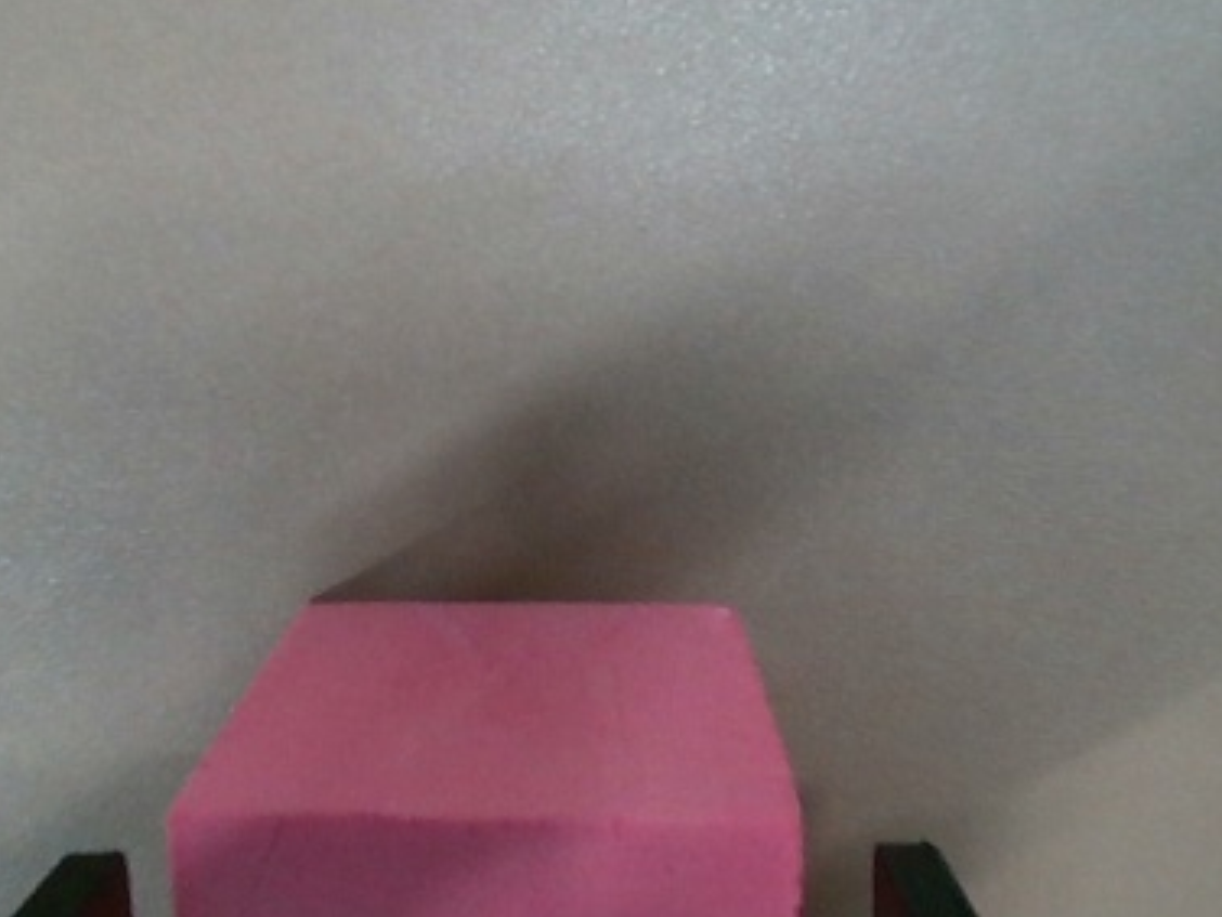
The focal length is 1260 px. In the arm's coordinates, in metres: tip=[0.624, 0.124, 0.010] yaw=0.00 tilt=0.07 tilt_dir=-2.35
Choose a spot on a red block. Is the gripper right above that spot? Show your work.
Red block: pixel (482, 873)
Where the gripper would land: (506, 863)
Offset right in the image ≈ 0.003 m
Offset up in the image ≈ 0.023 m
Image right, in the arm's axes = (cos(yaw), sin(yaw)) = (cos(0.00), sin(0.00)) = (1.000, 0.000)
Image up, in the arm's axes = (-sin(yaw), cos(yaw)) = (0.000, 1.000)
Move = offset right · image right + offset up · image up = 0.003 · (1.000, 0.000) + 0.023 · (0.000, 1.000) = (0.003, 0.023) m
New position = tip + move = (0.624, 0.124) + (0.003, 0.023) = (0.627, 0.147) m
Length of the move = √(0.003² + 0.023²) = 0.023 m
Lined up (within 0.02 m)? 0.023 ≥ 0.02, so no
